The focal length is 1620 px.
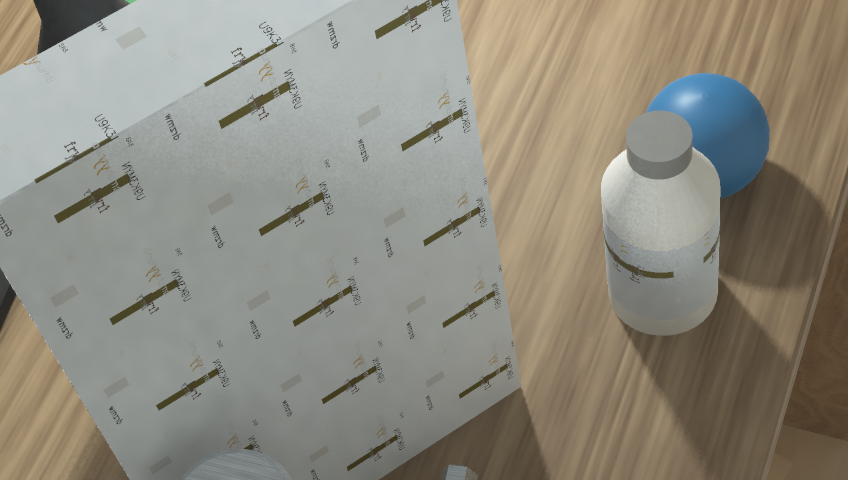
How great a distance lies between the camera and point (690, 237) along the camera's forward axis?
75.7 cm

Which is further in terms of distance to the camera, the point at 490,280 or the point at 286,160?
the point at 490,280

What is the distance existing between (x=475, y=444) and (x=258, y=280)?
0.207m

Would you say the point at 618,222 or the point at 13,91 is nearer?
the point at 13,91

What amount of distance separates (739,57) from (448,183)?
319 millimetres

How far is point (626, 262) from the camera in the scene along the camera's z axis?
78.0 centimetres

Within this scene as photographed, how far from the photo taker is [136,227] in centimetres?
57.3

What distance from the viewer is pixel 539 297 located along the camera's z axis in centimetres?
84.5

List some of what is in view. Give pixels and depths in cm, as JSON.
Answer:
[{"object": "bottle", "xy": [661, 227], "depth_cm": 74.9}]

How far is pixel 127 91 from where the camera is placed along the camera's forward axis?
549mm

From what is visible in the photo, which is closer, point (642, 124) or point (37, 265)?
point (37, 265)

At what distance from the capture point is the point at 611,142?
89.8 centimetres

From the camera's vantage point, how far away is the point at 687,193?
745 mm

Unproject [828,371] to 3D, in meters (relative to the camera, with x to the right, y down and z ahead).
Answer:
(0.353, 0.115, 1.416)

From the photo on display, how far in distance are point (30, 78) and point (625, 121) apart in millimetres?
426

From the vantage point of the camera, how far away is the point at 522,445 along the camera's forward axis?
79.6cm

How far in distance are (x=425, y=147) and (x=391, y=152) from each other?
1.7 centimetres

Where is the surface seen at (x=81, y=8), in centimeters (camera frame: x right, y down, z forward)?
(-13.8, -9.3, 65.4)
